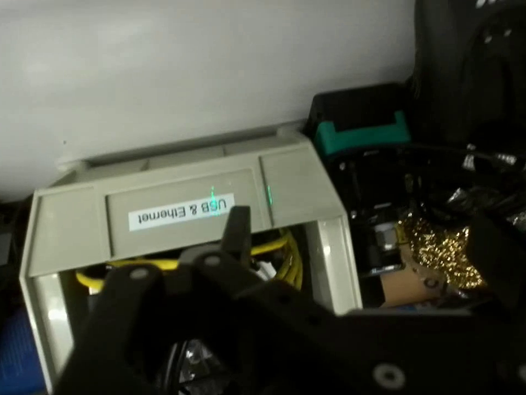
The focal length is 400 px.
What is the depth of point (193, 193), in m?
0.27
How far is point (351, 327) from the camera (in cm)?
7.8
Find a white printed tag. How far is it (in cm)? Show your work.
Location: (212, 206)
Edges: (129, 222), (234, 201)
Span in the image = sqrt((234 - 129)^2 + (222 - 201)^2) = 107 px
Actual span: about 7.0 cm
Depth = focal length * actual span / span in the image = 400 * 7.0 / 107 = 26.2 cm
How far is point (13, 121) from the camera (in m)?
0.28
